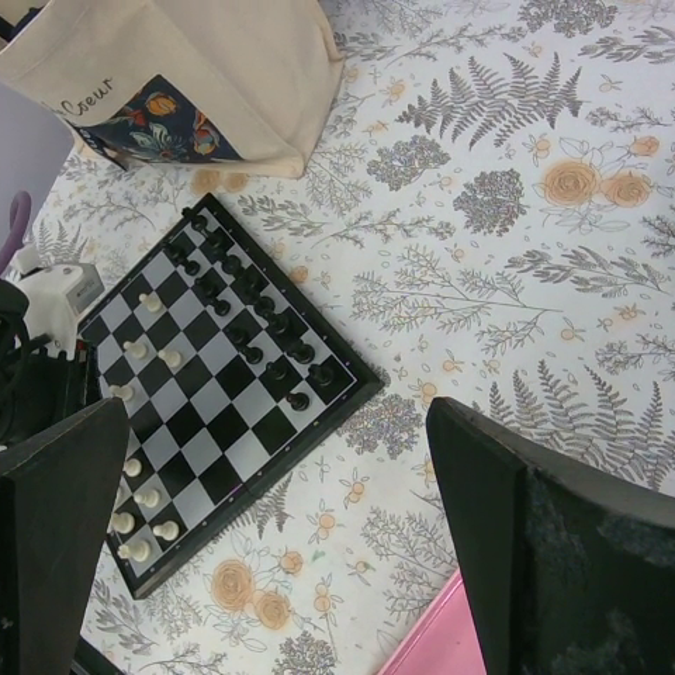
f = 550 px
If this image loads line by line from the bottom up, which of the small round-headed cream-white pawn at (166,530) or the white pawn at (138,350) appears on screen first? The small round-headed cream-white pawn
From the camera's view, if the gripper moved a little rightward, would the space between it and the small round-headed cream-white pawn at (166,530) get larger or smaller? Larger
To set a sponge in the same half of the image as the white pawn at (138,350), should the robot put it in the left or right half? Left
If the camera turned toward the small round-headed cream-white pawn at (166,530) and badly overshot, from which edge of the view would the small round-headed cream-white pawn at (166,530) leave, left or right? Right
